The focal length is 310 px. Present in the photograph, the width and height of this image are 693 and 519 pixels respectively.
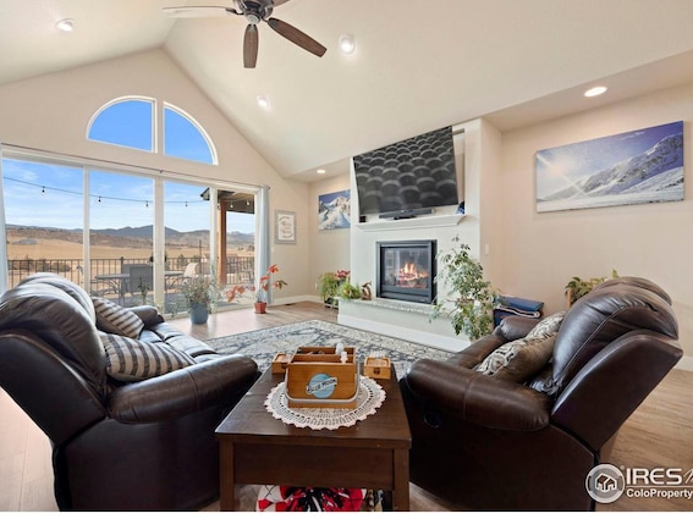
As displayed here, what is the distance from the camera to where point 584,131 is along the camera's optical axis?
3.34m

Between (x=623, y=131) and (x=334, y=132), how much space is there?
3.35 metres

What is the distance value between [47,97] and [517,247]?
6.12 metres

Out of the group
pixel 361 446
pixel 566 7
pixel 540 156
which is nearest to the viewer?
pixel 361 446

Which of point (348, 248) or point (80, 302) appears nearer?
point (80, 302)

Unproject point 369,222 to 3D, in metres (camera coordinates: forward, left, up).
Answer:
(4.52, -0.34, 0.53)

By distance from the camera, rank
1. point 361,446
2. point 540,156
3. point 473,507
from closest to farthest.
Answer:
point 361,446 → point 473,507 → point 540,156

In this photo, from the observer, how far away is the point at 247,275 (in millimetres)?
6084

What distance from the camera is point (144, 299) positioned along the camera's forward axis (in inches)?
186

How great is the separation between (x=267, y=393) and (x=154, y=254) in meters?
4.54

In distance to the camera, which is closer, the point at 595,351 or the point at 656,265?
the point at 595,351

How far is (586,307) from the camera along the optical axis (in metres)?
1.17

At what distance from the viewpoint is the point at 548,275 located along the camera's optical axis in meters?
3.58

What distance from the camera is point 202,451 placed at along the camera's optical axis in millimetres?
1275

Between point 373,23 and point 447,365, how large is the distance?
3296 millimetres

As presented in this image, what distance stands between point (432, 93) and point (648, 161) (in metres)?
2.19

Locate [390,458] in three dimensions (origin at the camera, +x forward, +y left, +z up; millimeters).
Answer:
(943, -136, -618)

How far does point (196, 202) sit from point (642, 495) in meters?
5.90

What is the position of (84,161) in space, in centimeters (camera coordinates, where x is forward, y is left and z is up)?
(410, 349, 130)

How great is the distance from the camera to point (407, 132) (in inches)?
158

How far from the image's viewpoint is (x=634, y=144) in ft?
9.96

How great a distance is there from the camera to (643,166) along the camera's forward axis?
2999mm

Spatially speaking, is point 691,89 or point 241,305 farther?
point 241,305
